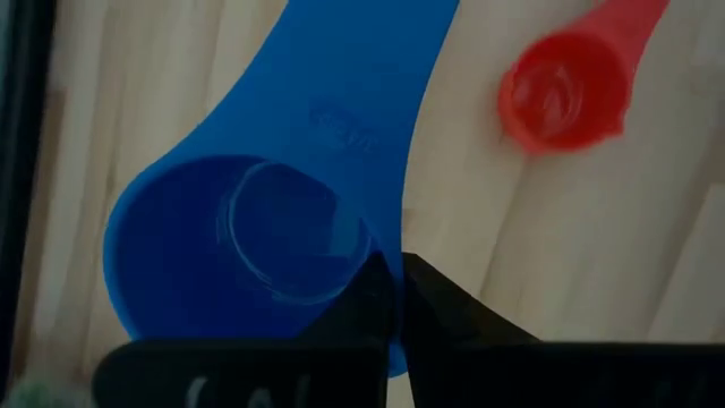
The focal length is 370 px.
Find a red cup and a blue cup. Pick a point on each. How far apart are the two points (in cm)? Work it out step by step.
Red cup: at (564, 94), depth ≈ 26.5 cm
Blue cup: at (253, 219), depth ≈ 13.2 cm
Offset in the image plane ≈ 20.5 cm
Depth offset = 26.5 − 13.2 = 13.3 cm
Straight-line distance = √(offset in the image plane² + depth offset²) = √(20.5² + 13.3²) = 24.4 cm
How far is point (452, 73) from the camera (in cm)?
27.5
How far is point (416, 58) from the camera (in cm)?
8.9
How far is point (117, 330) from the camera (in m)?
0.317
